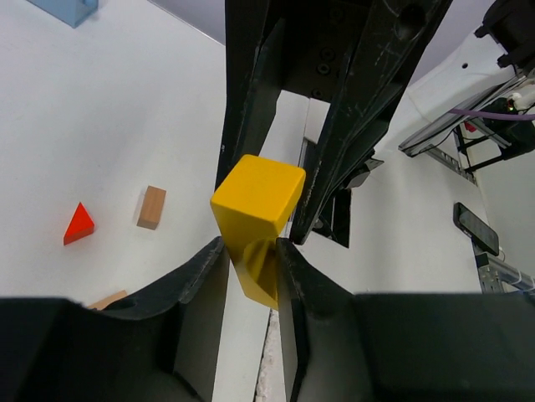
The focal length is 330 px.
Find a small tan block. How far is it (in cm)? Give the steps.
Location: (155, 196)
Edge pixels: (146, 228), (157, 188)
Size in pixels = √((157 - 146)² + (228 - 188)²) = 41 px
True size ≈ 5.3 cm
Distance = focal length × true size / size in pixels = 330 × 5.3 / 41 = 42.7 cm
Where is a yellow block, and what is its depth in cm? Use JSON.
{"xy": [253, 204], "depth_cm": 10.5}
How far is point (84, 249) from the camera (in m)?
0.378
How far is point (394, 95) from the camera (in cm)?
13.5
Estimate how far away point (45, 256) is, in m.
0.356
